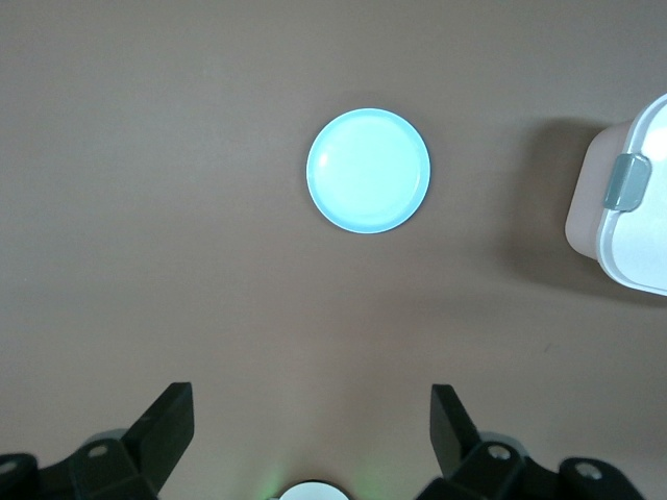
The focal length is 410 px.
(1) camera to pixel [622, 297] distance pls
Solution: It's about 0.641 metres away.
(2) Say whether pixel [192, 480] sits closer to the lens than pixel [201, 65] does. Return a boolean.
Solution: false
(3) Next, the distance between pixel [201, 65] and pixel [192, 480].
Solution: My estimate is 0.716 metres.
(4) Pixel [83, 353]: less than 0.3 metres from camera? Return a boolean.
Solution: false
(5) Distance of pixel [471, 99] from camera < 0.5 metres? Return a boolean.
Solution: false
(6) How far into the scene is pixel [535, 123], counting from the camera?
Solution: 0.602 metres from the camera.
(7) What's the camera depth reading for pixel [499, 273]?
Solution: It's roughly 0.643 metres from the lens.
